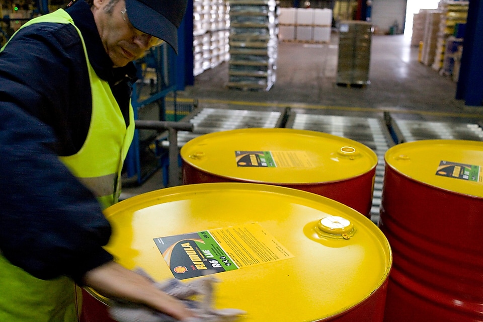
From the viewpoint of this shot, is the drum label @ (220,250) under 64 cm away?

No

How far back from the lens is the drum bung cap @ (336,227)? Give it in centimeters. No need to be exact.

148 cm

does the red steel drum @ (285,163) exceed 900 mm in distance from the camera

Yes

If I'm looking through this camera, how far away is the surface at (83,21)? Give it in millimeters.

1416 mm

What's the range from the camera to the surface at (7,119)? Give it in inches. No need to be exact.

44 in

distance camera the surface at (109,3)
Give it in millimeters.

1391 mm

